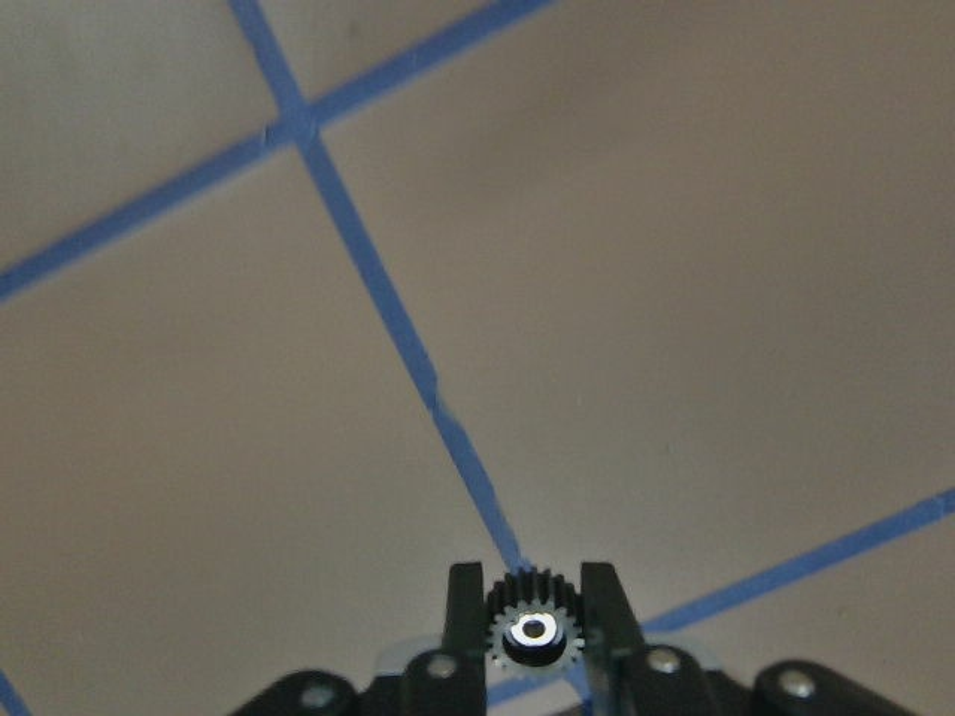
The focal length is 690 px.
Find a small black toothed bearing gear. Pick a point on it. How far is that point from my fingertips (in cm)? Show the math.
Where the fingertips would meet: pixel (533, 612), depth ≈ 16.0 cm
Small black toothed bearing gear: pixel (534, 640), depth ≈ 15.0 cm
Forward = object depth − fingertip depth = 15.0 − 16.0 = -1.0 cm
Right of the fingertips ≈ 0.0 cm
Down from the fingertips ≈ 0.3 cm
Distance = √(forward² + right² + down²) = √((-1.0)² + 0.0² + 0.3²) = 1.0 cm
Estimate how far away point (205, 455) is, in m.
0.284
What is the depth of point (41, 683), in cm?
31.1
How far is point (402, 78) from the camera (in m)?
0.250
